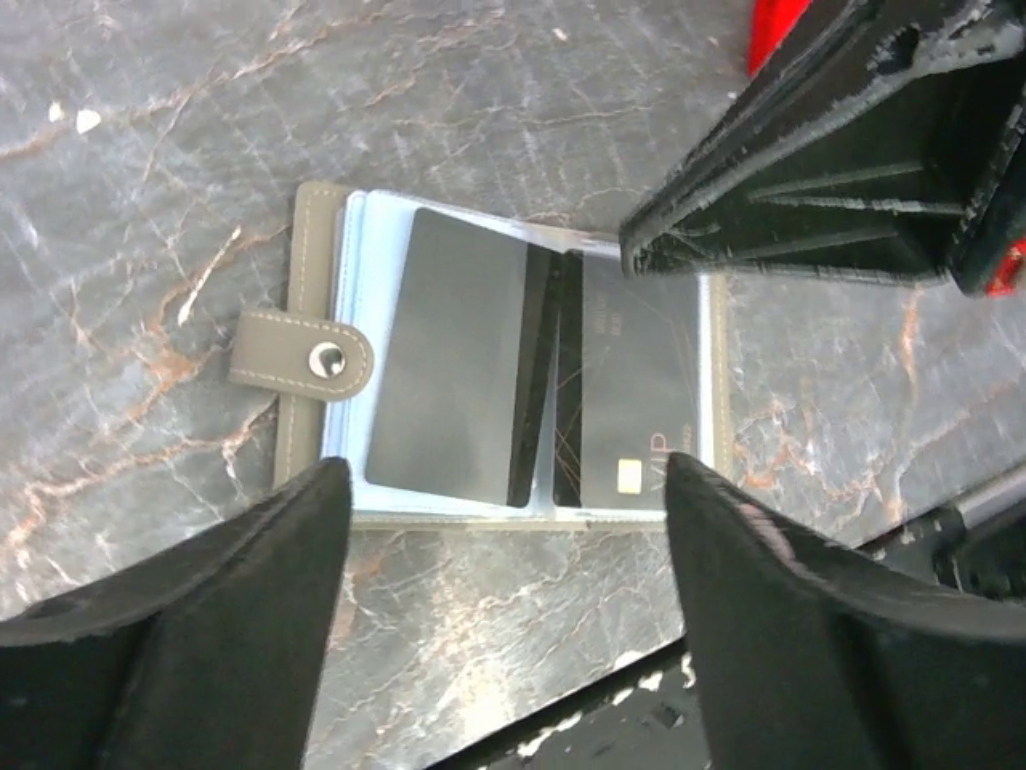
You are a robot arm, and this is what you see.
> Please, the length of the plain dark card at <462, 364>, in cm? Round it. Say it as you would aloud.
Eight centimetres.
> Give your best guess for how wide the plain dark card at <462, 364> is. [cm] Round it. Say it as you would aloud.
Five centimetres.
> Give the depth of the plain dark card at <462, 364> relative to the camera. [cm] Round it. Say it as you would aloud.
Twenty-one centimetres.
